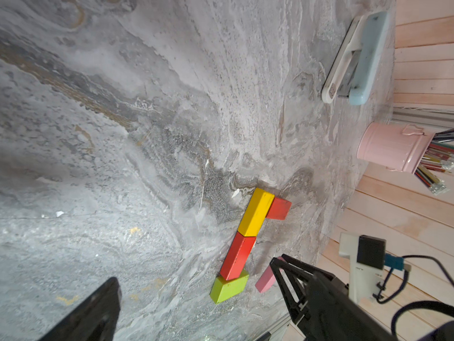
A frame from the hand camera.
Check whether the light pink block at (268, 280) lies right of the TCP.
yes
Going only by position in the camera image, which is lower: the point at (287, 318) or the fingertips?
the point at (287, 318)
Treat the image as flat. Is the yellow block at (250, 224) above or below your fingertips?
above
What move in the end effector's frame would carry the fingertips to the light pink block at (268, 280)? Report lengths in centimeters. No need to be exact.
right: 9, down: 19, forward: 14
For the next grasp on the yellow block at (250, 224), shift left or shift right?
right
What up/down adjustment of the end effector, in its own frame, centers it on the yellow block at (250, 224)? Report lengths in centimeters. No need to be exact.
down: 7
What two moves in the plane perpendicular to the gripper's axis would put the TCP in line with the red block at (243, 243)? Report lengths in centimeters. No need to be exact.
right: 4, down: 10
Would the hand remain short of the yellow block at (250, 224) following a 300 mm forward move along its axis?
no
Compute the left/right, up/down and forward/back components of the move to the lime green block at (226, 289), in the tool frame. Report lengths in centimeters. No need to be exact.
right: 2, down: 16, forward: 10
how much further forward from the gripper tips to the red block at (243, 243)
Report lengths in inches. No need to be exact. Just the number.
5
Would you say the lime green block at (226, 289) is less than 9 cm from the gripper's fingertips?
no
